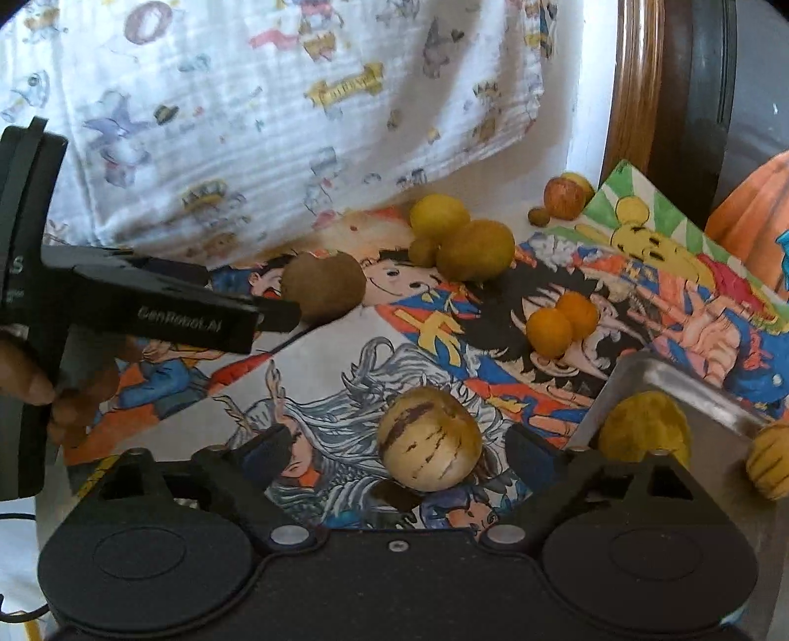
Prompt: If you slide a card upward over the picture from the bottom, which of the round tan fruit seen at (428, 437) or the kiwi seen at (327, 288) disappears sooner?
Response: the round tan fruit

Prompt: If the two were slid sideways, each keeping its distance from the camera, until they overlapped in the picture, which of the kiwi or the round tan fruit seen at (428, 437) would be partly hidden?
Response: the kiwi

Prompt: If a second camera were placed far out along the first camera's view direction, facing back at it, which object would it see as more distant, the kiwi or the round tan fruit seen at (428, 437)?
Response: the round tan fruit

Prompt: If this photo were flipped top-to-bottom, on which side of centre would the metal tray seen at (642, 370) be: left or right?
Response: right

